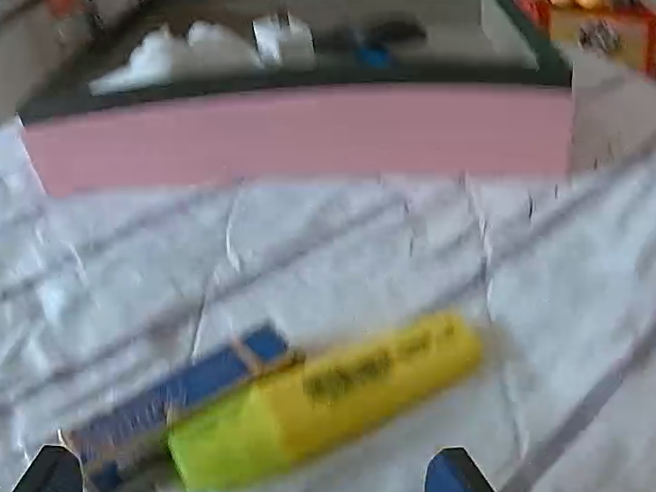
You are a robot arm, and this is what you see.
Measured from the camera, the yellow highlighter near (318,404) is 15.5 centimeters away.
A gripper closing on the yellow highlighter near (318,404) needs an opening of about 2.6 centimeters.
